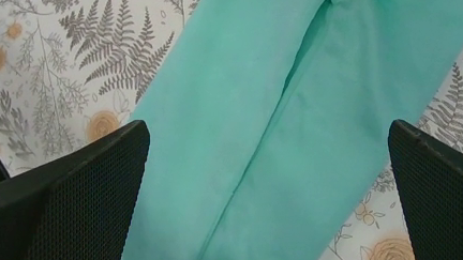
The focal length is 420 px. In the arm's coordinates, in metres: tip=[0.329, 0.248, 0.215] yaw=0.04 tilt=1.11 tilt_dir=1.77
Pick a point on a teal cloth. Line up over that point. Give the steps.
Teal cloth: at (341, 9)
Going straight down, the gripper lands at: (349, 150)
Error right in the image ≈ 0.000 m
Error up in the image ≈ 0.115 m
Image right, in the arm's axes = (cos(yaw), sin(yaw)) = (cos(0.04), sin(0.04)) = (0.999, 0.040)
Image up, in the arm's axes = (-sin(yaw), cos(yaw)) = (-0.040, 0.999)
Move = error right × image right + error up × image up = 0.000 × (0.999, 0.040) + 0.115 × (-0.040, 0.999) = (-0.005, 0.115) m
Goal = tip + move = (0.329, 0.248) + (-0.005, 0.115) = (0.324, 0.363) m
Length of the move = √((-0.005)² + 0.115²) = 0.115 m
Lined up to begin with (within 0.02 m)? 0.115 ≥ 0.02, so no
